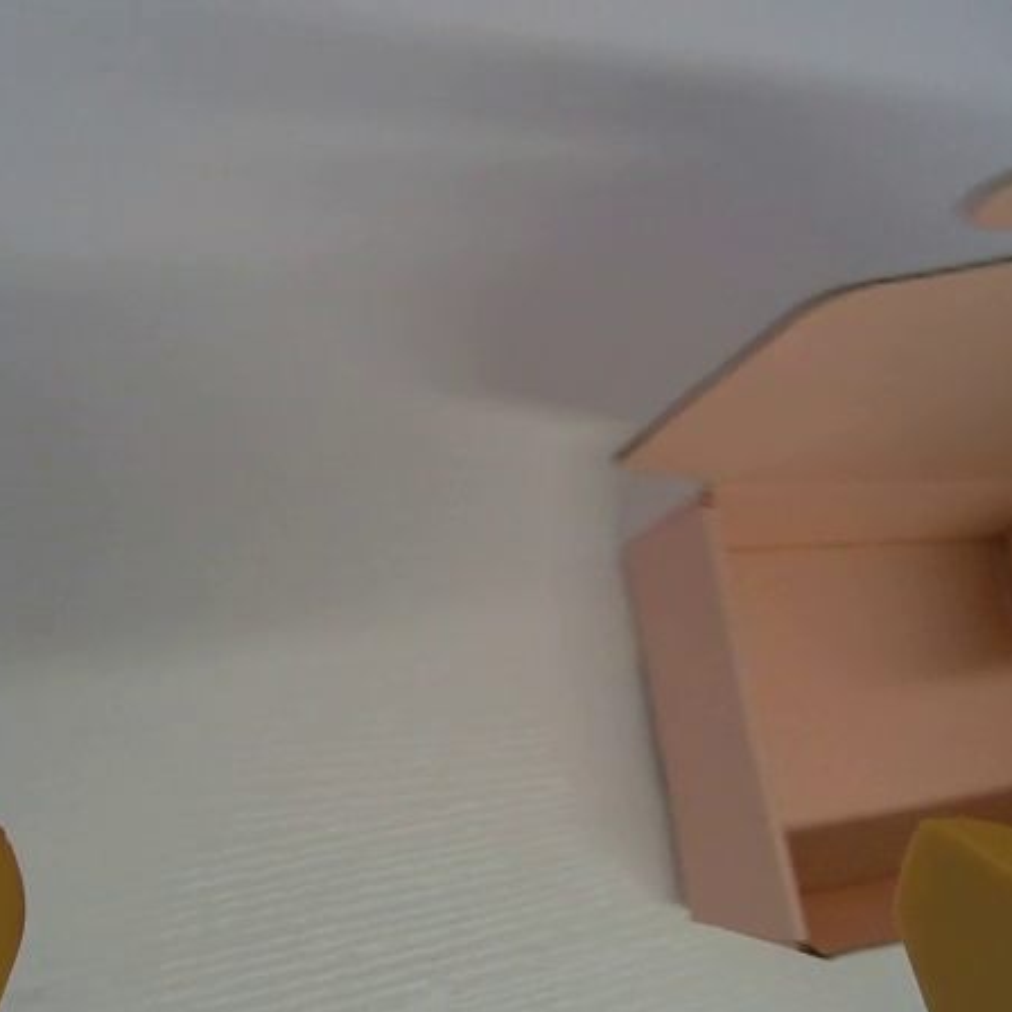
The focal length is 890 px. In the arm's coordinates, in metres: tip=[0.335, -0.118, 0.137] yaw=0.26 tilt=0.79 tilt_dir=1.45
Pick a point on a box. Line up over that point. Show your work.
Box: pixel (893, 611)
Going straight down, the gripper lands at: (270, 822)
Error right in the image ≈ 0.194 m
Error up in the image ≈ 0.062 m
Image right, in the arm's axes = (cos(yaw), sin(yaw)) = (cos(0.26), sin(0.26)) = (0.966, 0.257)
Image up, in the arm's axes = (-sin(yaw), cos(yaw)) = (-0.257, 0.966)
Move = error right * image right + error up * image up = 0.194 * (0.966, 0.257) + 0.062 * (-0.257, 0.966) = (0.171, 0.110) m
New position = tip + move = (0.335, -0.118) + (0.171, 0.110) = (0.506, -0.008) m
Distance to move = sqrt(0.171^2 + 0.110^2) = 0.203 m
Lined up before moving (within 0.02 m)? 0.203 >= 0.02, so no
